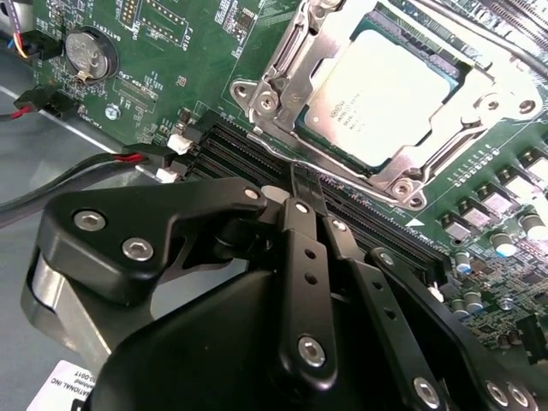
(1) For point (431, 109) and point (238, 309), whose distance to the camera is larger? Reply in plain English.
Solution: Of point (431, 109) and point (238, 309), the camera is farther from point (431, 109).
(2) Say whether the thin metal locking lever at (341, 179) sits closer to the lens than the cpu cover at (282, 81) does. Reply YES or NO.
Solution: NO
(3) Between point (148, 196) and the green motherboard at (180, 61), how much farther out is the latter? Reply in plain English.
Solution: The additional distance from the camera to the green motherboard at (180, 61), beyond point (148, 196), is 5.6 centimetres.
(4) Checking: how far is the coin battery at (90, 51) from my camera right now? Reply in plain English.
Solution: Looking through the camera, the coin battery at (90, 51) is about 14.5 centimetres away.
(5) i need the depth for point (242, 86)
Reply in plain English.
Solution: From where the picture was taken, point (242, 86) is about 14.5 centimetres away.
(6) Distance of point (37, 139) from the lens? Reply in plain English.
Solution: The range from the camera to point (37, 139) is 16.0 centimetres.
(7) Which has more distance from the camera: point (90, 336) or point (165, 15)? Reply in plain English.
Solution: Ranking point (165, 15) and point (90, 336) by depth, the farther comes out as point (165, 15).
